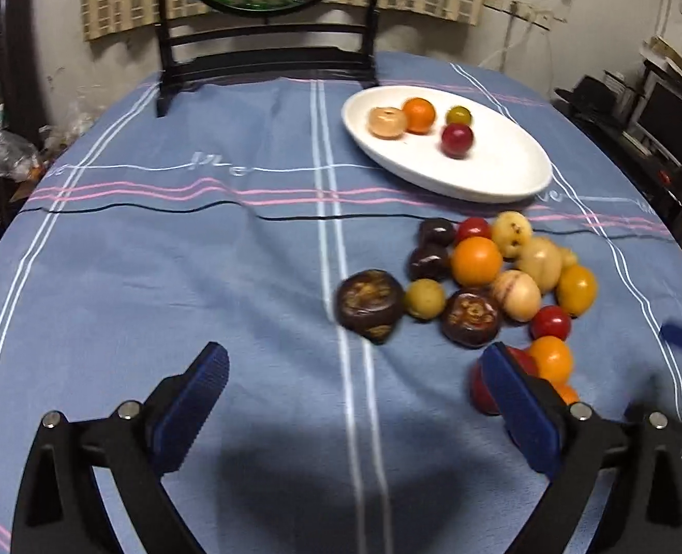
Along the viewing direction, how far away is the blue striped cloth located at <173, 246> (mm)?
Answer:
219mm
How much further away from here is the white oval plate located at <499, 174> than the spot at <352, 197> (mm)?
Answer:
42mm
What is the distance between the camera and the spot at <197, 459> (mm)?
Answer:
138mm
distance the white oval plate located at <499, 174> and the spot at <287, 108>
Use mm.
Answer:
281mm
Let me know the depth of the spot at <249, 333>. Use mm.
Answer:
188mm
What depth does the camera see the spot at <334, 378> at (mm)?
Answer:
175mm
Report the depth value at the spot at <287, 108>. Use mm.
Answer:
374mm
